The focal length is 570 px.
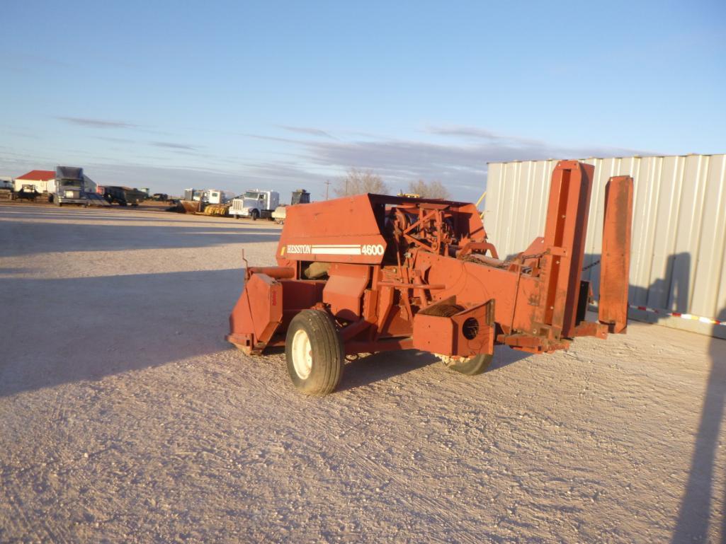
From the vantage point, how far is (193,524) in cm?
329

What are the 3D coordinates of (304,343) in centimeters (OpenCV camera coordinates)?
(-62, 75, 591)

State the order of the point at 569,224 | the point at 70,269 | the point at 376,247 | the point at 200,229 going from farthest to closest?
1. the point at 200,229
2. the point at 70,269
3. the point at 376,247
4. the point at 569,224

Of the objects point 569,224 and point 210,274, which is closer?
point 569,224

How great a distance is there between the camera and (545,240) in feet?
14.4

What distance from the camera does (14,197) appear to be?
51.7 meters

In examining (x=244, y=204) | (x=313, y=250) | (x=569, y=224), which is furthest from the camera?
(x=244, y=204)

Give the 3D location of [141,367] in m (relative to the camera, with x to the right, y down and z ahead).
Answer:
(-2.46, 1.06, 6.27)

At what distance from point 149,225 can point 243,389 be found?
87.9 ft

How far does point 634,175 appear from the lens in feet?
36.2

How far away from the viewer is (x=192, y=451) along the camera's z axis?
14.0 ft

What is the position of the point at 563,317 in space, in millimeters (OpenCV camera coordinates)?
(1552, 351, 4375)

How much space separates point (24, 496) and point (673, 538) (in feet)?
13.1

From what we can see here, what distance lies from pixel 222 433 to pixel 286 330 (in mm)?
2448

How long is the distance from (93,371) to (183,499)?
3.05 metres

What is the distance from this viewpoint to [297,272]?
7.67m

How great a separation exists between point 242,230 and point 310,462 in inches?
1129

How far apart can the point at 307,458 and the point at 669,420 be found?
3.68 meters

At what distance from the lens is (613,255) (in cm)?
459

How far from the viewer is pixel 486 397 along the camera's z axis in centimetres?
592

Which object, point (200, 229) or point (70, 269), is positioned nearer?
point (70, 269)

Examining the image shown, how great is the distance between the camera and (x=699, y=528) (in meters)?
3.57
